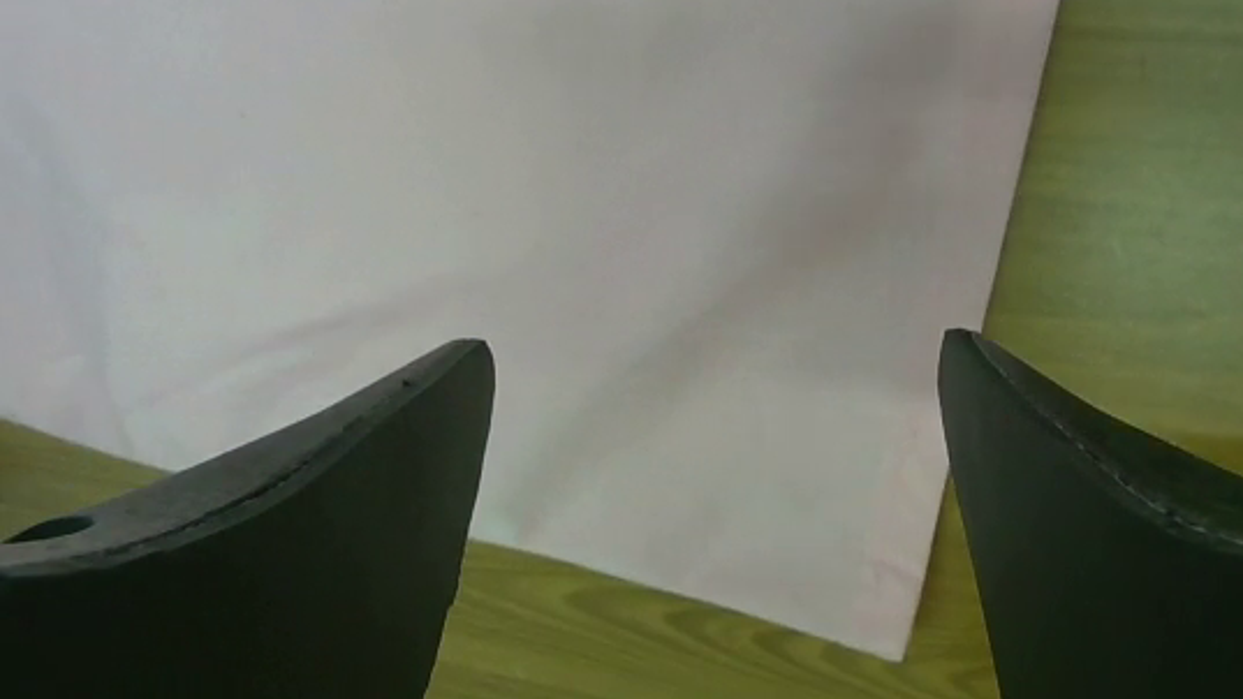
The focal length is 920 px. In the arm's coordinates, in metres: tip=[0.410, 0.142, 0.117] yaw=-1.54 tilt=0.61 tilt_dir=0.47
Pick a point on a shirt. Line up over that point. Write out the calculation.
Shirt: pixel (533, 91)
Spot straight below the gripper: (822, 203)
Gap right in the image ~ -0.076 m
Gap up in the image ~ 0.026 m
Image right, in the arm's axes = (cos(yaw), sin(yaw)) = (cos(-1.54), sin(-1.54)) = (0.031, -1.000)
Image up, in the arm's axes = (-sin(yaw), cos(yaw)) = (1.000, 0.031)
Move = gap right * image right + gap up * image up = -0.076 * (0.031, -1.000) + 0.026 * (1.000, 0.031) = (0.024, 0.077) m
Goal = tip + move = (0.410, 0.142) + (0.024, 0.077) = (0.434, 0.219) m
Distance to move = sqrt(0.024**2 + 0.077**2) = 0.081 m
Lined up before moving (within 0.02 m)? 0.081 >= 0.02, so no
